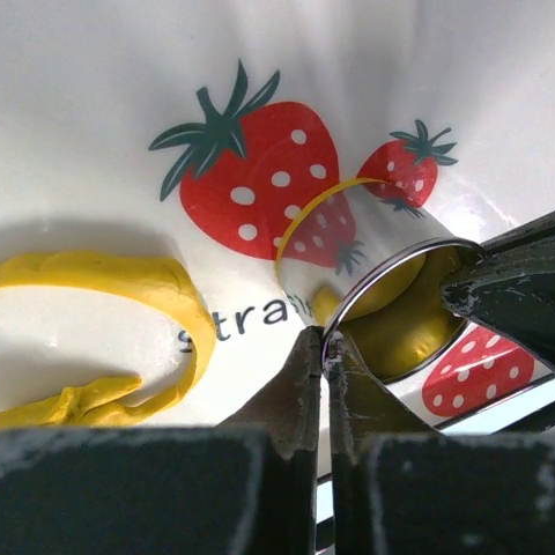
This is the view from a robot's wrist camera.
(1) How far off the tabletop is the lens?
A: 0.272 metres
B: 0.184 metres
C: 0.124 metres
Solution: C
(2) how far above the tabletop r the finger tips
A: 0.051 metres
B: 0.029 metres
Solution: B
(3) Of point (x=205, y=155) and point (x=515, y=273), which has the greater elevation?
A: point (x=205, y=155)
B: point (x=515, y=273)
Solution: B
